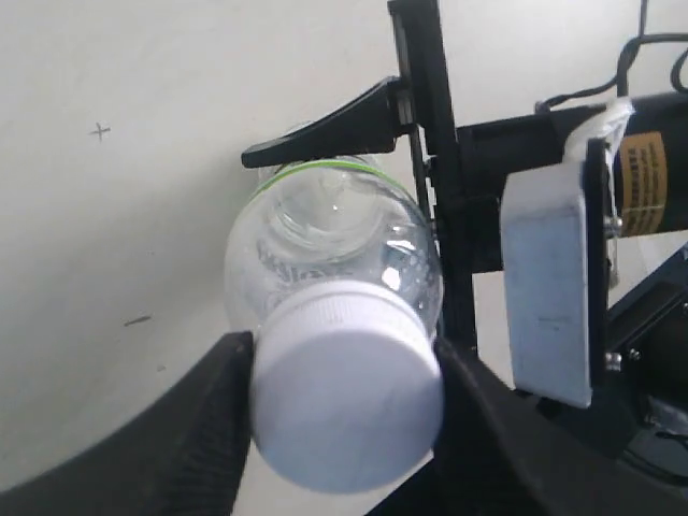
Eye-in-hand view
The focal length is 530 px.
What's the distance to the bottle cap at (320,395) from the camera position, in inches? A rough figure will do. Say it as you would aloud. three inches
